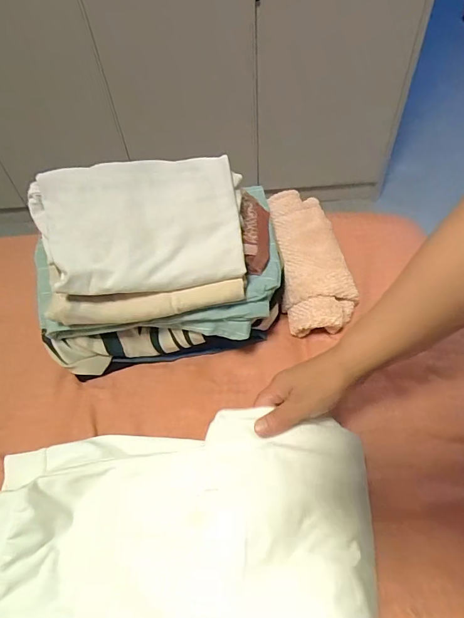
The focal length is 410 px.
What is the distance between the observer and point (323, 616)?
344 millimetres

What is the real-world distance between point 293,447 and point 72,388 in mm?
329

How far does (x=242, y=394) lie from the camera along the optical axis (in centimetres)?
56.2

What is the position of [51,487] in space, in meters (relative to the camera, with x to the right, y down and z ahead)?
(-0.198, 0.196, 0.452)

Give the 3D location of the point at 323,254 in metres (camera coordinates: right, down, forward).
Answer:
(0.135, -0.080, 0.606)

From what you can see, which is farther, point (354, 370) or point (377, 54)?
point (377, 54)

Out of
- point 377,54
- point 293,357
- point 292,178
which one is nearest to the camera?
point 293,357

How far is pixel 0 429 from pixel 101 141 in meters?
1.058

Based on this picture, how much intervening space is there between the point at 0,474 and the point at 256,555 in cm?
33.8

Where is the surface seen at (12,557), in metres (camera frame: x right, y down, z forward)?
(-0.217, 0.246, 0.409)

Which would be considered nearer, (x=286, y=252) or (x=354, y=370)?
(x=354, y=370)

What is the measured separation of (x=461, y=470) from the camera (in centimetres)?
48.3

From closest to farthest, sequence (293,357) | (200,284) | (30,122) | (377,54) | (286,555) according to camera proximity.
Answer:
(286,555)
(200,284)
(293,357)
(377,54)
(30,122)

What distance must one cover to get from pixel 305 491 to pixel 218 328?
220 millimetres

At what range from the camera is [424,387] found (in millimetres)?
538

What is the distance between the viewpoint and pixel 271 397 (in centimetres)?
43.9

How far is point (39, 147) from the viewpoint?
1332 mm

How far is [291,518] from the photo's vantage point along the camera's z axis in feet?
1.244

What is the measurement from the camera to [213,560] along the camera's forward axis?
0.406 metres

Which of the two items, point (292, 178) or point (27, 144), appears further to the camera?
point (292, 178)

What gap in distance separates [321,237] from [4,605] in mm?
575

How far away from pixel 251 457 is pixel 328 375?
0.367ft

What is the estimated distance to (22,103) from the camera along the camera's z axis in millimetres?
1150
